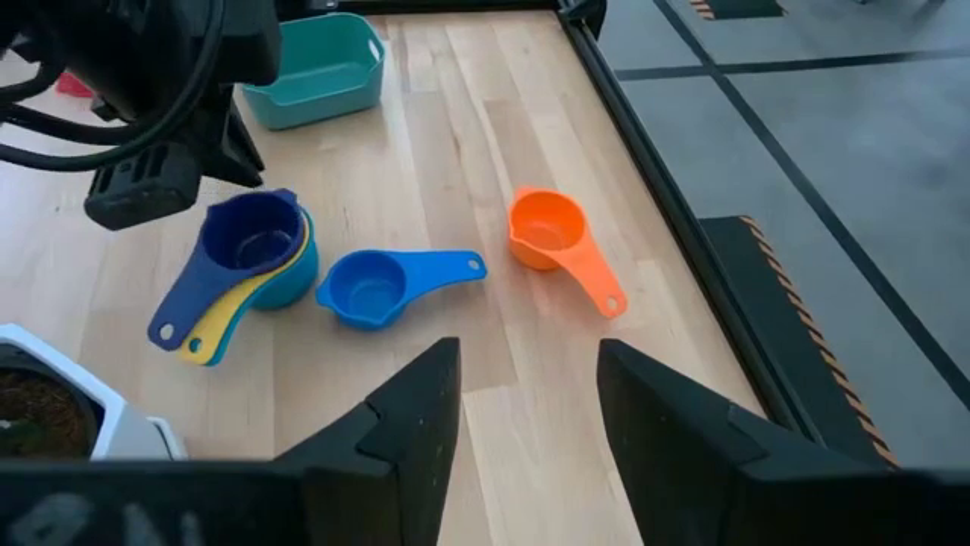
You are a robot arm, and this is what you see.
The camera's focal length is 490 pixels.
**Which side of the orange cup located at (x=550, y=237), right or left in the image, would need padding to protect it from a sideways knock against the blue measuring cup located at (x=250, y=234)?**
left

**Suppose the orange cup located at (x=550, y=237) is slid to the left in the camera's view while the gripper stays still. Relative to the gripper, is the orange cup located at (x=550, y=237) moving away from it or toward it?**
toward it

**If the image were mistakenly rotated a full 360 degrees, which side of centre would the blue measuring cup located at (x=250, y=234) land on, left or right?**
left

